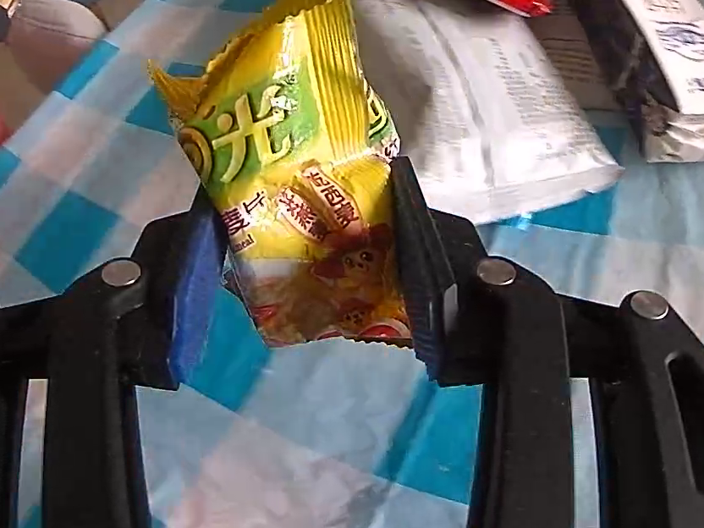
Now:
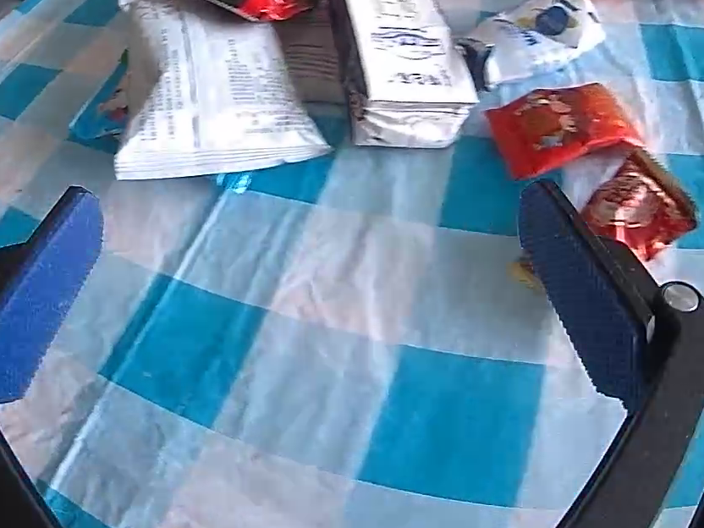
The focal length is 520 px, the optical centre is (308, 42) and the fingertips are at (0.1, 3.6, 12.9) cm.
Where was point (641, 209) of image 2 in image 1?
out of view
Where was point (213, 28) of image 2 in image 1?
[465, 24]
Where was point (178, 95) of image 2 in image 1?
[460, 118]
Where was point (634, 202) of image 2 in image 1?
out of view
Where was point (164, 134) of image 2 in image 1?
[452, 171]
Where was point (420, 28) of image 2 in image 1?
[691, 22]
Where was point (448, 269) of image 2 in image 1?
out of view
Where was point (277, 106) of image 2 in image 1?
[565, 122]
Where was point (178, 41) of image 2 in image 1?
[433, 44]
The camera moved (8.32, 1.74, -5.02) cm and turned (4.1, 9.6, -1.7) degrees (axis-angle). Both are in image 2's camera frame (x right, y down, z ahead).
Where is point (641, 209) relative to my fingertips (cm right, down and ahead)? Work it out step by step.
Same point in image 1: out of view, so can't triangulate
Estimated depth: about 16.1 cm
Right of the camera: about 12.7 cm
Down from the camera: about 6.4 cm
Offset = (right, down, depth) - fingertips = (12.7, 6.4, 16.1) - (0.1, 3.6, 12.9) = (12.6, 2.8, 3.2) cm
Between the fingers? no
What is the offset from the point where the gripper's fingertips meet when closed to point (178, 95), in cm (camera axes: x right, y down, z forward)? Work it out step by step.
Same point in image 1: (460, 118)
Lens distortion: small
With the camera's turn undone = (460, 118) rotated by (-4.1, -9.6, 1.7) degrees = (368, 156)
Shift in x = 368 - 178 = 190 px
Pixels from centre = 368 - 308 = 60 px
Depth = (focal length * move right - pixels from centre * move ahead) / shift = (520 * 8.32 - 60 * (-5.02)) / 190 = (4326.4 - (-301.2)) / 190 = 4627.6 / 190 = 24.4 cm
Right of the camera = (x - centre x) * depth / focal length = (178 - 308) * 24.4 / 520 = -6.1 cm
Down from the camera = (y - centre y) * depth / focal length = (95 - 42) * 24.4 / 520 = 2.5 cm
Offset = (right, down, depth) - fingertips = (-6.1, 2.5, 24.4) - (0.1, 3.6, 12.9) = (-6.2, -1.1, 11.5) cm
Between the fingers? no
